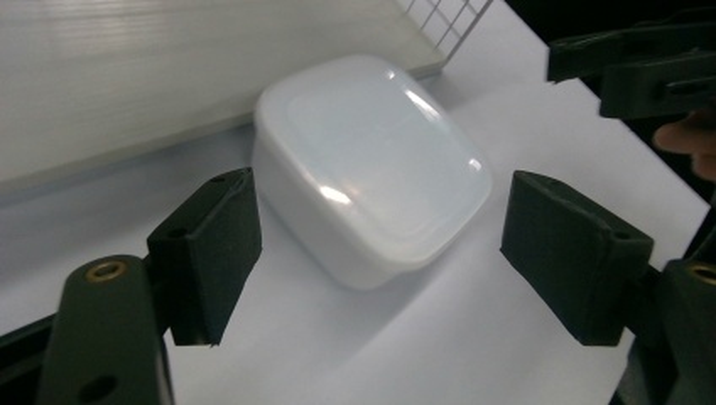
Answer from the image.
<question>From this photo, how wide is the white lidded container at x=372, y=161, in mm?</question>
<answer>122 mm</answer>
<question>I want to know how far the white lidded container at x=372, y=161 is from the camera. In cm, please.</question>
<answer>19.2 cm</answer>
